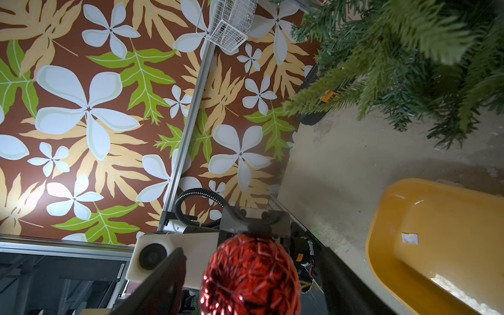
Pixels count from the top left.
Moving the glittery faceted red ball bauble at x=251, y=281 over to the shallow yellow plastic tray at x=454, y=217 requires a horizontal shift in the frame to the right.
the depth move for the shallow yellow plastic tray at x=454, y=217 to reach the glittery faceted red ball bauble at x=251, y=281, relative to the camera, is closer
